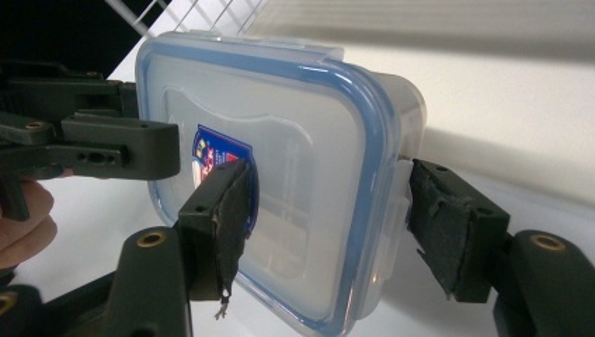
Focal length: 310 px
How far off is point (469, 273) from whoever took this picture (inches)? Estimated at 2.8 in.
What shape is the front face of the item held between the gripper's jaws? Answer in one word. Rectangular
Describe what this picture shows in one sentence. Black gripper jaws hold a clear plastic container with a blue-edged lid and a blue label above a white surface, while part of a person's hand is visible at the left.
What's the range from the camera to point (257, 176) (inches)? Roughly 3.9 in.
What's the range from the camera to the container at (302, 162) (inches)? Maybe 3.4 in.
